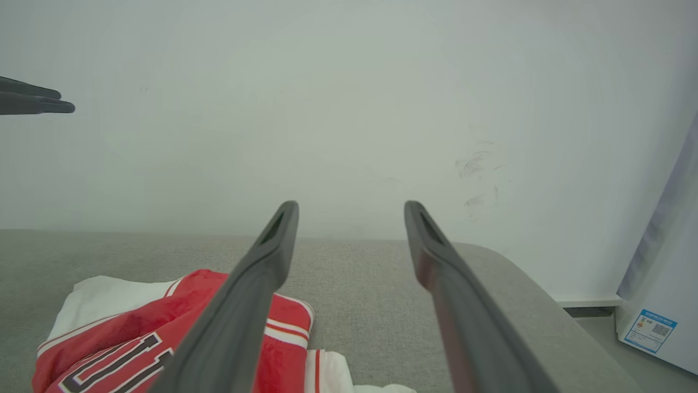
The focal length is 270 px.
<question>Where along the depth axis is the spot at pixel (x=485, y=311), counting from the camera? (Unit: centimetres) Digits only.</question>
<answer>6.3</answer>
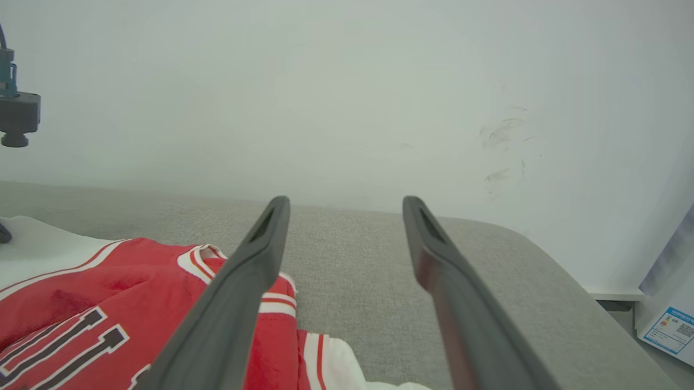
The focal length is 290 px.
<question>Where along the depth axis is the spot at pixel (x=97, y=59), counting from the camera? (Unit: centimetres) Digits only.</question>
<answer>50.2</answer>
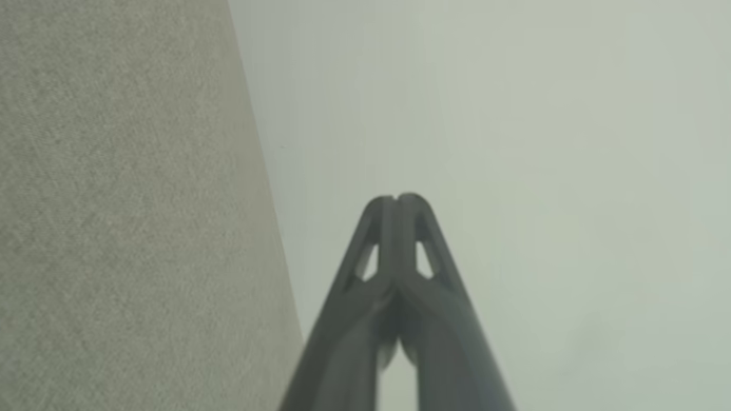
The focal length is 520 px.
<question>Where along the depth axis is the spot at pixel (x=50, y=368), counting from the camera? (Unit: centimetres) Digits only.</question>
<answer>20.7</answer>
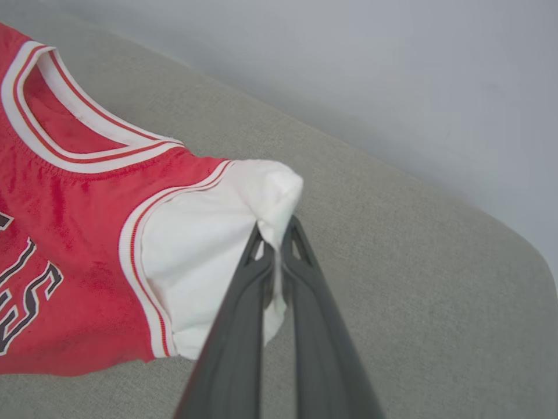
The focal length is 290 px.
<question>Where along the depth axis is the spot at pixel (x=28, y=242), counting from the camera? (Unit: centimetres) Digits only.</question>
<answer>22.1</answer>
